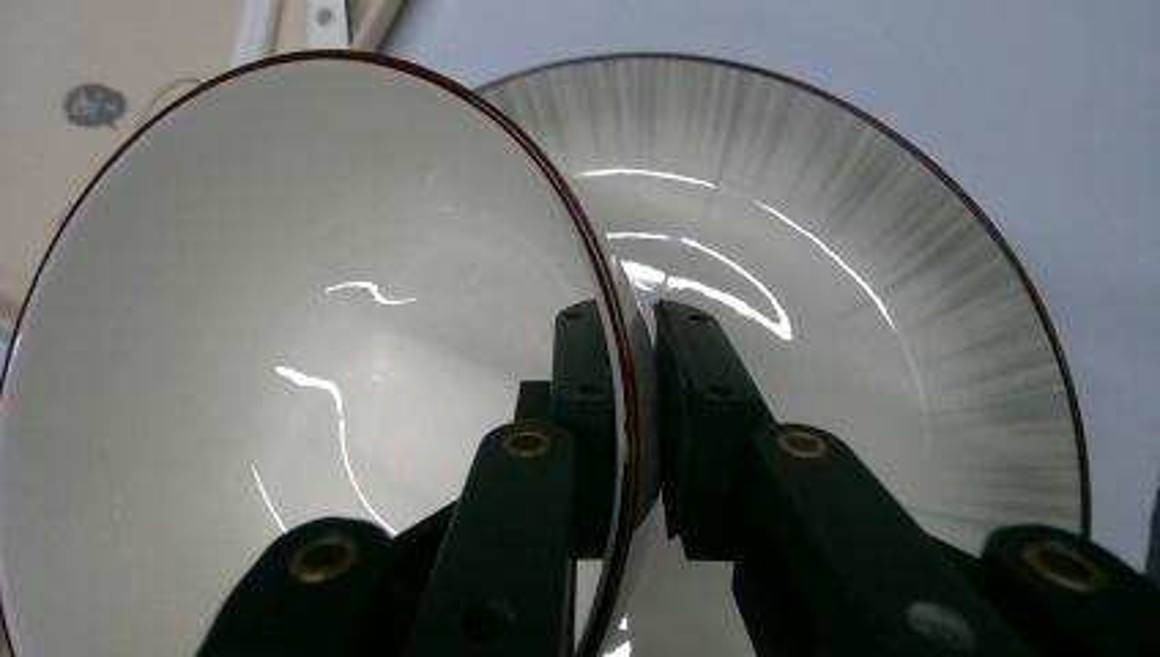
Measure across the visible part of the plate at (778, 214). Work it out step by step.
Real size ≈ 14.0 cm
Edge pixels: (575, 60), (1085, 478)
Size in the image = √((1085 - 575)² + (478 - 60)²) = 659 px
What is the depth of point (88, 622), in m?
0.120
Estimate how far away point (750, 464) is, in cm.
7.2
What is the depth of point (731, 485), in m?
0.077
